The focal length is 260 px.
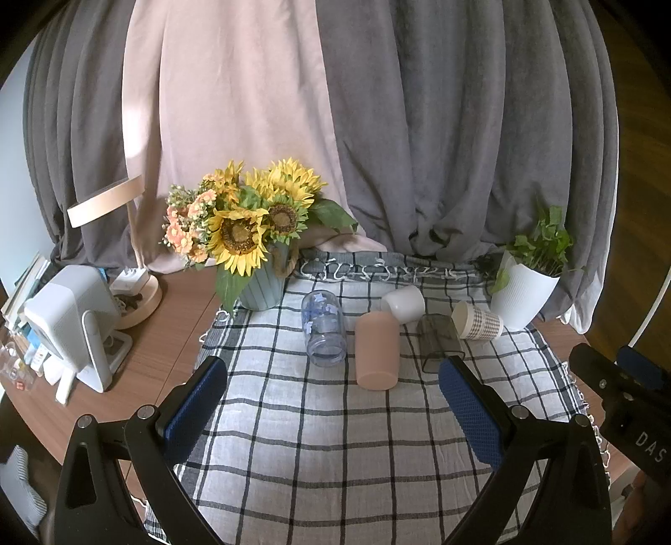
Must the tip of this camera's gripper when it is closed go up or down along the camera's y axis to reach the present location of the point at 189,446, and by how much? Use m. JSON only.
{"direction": "down", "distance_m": 0.020}

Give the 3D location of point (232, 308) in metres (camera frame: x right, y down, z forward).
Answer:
(-0.146, 0.034, 0.357)

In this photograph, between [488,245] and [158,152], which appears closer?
[158,152]

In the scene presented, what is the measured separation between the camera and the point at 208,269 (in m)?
0.624

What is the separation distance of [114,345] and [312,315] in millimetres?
419

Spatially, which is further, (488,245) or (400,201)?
(488,245)

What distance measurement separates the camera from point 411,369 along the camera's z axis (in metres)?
0.393

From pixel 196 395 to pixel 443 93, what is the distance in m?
0.559

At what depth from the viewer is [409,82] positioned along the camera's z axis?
350 mm

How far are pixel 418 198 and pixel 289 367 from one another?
423 millimetres

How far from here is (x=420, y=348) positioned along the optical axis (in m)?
0.430

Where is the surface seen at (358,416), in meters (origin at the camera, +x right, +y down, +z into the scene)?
(0.036, 0.183, 0.326)

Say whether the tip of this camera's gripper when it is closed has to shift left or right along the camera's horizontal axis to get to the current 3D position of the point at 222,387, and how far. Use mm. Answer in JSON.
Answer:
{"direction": "left", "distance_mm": 47}

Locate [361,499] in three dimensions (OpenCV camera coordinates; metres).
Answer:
(0.035, 0.256, 0.228)

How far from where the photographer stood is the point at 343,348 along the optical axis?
387mm

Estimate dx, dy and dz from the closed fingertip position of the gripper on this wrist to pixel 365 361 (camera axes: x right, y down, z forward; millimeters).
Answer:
(46, 72, 219)

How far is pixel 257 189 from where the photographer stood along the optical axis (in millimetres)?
343

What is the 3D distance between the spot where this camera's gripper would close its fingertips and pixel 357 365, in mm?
243

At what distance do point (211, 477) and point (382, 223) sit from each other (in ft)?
2.002

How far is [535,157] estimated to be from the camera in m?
0.362

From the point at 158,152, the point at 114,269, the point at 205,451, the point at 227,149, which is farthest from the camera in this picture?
the point at 114,269

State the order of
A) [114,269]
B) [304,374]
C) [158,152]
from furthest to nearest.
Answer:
1. [114,269]
2. [158,152]
3. [304,374]

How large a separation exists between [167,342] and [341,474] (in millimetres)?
386

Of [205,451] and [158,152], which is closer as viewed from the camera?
[205,451]

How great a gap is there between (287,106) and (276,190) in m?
0.199

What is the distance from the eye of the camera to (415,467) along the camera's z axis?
0.260 meters

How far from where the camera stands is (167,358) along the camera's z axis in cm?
38.5
